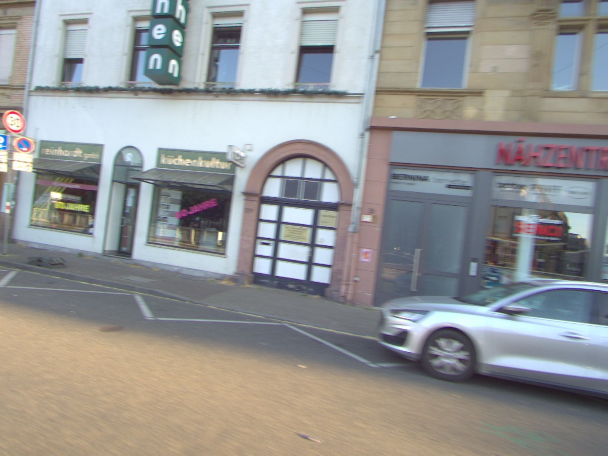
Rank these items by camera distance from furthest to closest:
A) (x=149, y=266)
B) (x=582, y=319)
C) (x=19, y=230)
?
(x=19, y=230), (x=149, y=266), (x=582, y=319)

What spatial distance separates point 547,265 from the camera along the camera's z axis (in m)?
11.7

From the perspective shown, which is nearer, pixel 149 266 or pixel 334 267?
pixel 334 267

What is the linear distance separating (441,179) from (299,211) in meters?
3.73

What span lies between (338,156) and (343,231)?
6.30 ft

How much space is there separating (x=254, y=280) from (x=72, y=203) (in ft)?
27.0

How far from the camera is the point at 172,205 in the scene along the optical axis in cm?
1163

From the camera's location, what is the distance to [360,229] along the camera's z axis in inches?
381

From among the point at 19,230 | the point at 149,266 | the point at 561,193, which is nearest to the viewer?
the point at 561,193

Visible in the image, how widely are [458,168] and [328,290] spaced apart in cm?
431

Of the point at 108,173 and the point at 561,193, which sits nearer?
the point at 561,193

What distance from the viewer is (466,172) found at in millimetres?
9195

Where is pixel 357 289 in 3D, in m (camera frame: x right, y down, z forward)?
(1.37, 1.51, 9.60)

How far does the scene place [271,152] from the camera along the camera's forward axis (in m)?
10.4

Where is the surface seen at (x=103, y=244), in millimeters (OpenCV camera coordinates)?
(-6401, 501, 11774)

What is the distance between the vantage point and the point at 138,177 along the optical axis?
10.5 metres

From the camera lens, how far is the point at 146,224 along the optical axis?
37.5 feet

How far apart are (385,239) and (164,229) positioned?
671cm

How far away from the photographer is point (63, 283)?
27.0ft

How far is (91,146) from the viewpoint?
12.0 meters

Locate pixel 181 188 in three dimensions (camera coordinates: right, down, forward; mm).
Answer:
(-3655, -1129, 11125)

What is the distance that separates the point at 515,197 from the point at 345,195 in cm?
397

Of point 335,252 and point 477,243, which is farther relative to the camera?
point 335,252
